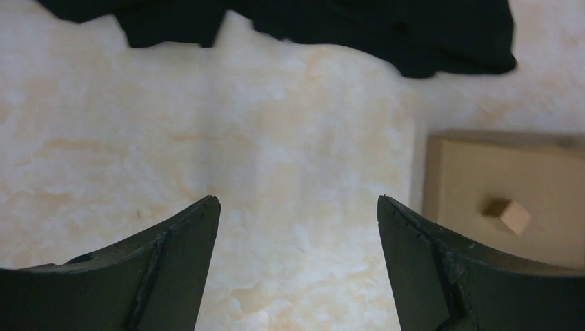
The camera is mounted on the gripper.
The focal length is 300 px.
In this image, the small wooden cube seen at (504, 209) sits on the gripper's right.
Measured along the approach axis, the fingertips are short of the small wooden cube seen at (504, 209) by 2.9 in.
